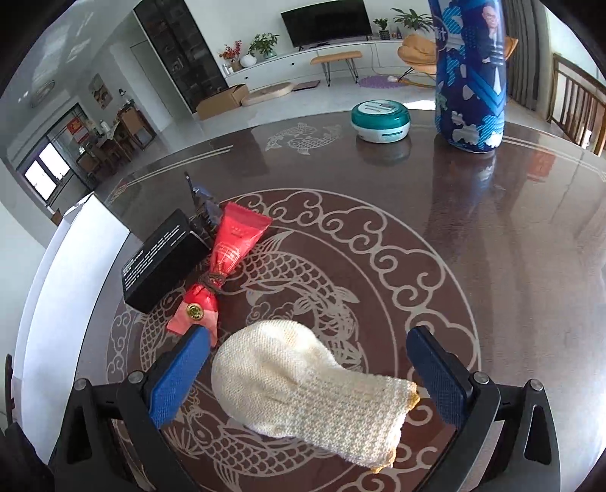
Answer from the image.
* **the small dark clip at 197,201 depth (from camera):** 10.5 inches
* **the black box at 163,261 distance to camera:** 7.2 inches
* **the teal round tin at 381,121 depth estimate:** 8.3 inches
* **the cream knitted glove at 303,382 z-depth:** 3.7 inches
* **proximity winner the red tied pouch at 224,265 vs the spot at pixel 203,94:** the red tied pouch at 224,265
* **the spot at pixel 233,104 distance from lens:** 84.1 inches
